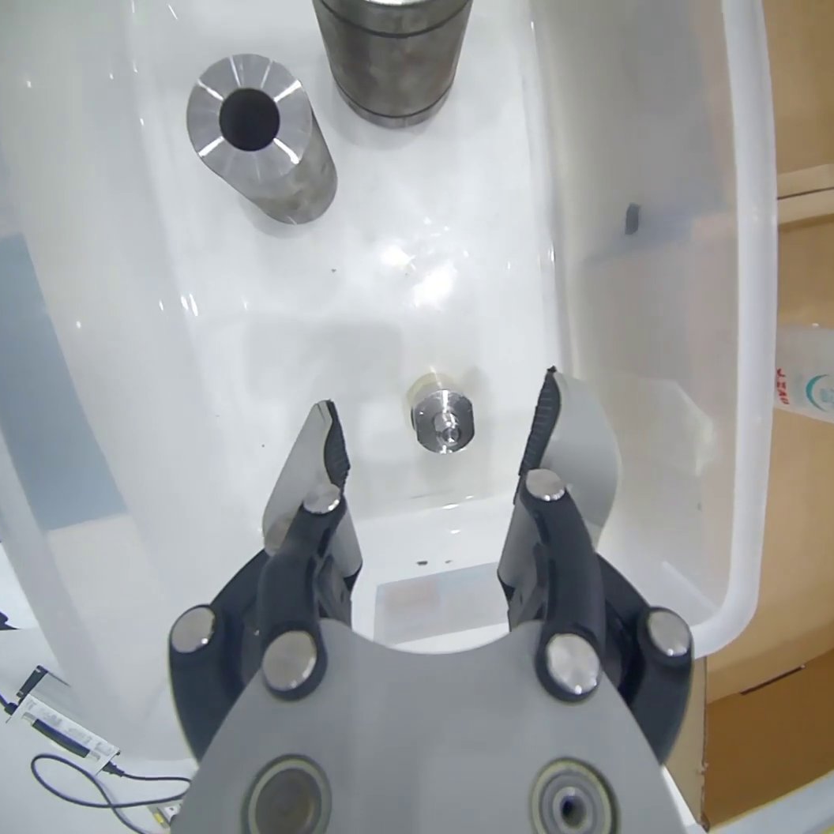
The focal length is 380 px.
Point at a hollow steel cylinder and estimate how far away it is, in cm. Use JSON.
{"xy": [264, 143], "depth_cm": 11.6}
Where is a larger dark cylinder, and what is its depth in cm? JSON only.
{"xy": [394, 56], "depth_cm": 11.2}
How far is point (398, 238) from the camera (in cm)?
17.0
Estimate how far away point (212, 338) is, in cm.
17.1
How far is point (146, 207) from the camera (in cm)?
15.5
